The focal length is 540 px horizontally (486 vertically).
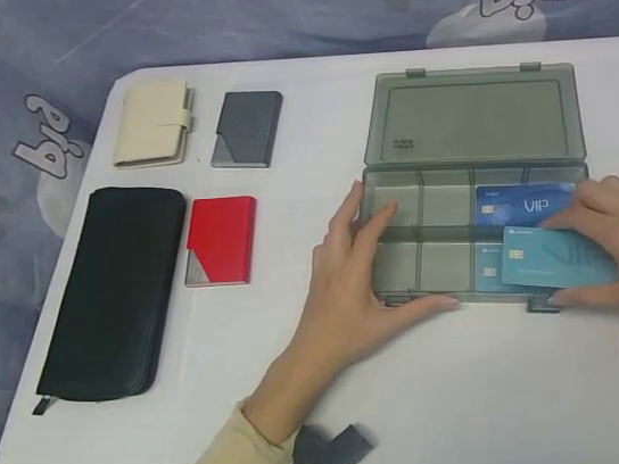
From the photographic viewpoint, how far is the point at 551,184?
18.30 inches

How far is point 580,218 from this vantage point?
362 millimetres

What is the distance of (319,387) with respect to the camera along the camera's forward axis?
419 millimetres

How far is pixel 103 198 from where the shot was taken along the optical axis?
60.1 centimetres

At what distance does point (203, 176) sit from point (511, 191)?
314 mm

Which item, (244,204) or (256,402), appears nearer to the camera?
(256,402)

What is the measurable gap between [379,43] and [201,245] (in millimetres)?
316

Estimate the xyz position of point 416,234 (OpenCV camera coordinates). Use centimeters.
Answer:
(9.8, 0.2, 48.7)

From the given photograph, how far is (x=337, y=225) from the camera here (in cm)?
45.8

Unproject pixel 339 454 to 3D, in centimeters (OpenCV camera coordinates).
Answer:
(2.4, 18.9, 41.3)

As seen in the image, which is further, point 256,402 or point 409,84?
point 409,84

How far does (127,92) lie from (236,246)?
0.274m

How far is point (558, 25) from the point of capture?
0.563 meters

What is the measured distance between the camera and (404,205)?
505 mm

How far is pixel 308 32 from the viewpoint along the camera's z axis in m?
0.590

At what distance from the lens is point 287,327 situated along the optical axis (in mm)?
509

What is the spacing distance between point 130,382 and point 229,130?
288 mm

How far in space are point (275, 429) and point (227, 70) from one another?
0.447 m

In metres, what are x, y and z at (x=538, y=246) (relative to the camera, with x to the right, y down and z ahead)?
(0.175, 0.012, 0.392)

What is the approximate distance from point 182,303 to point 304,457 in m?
0.202
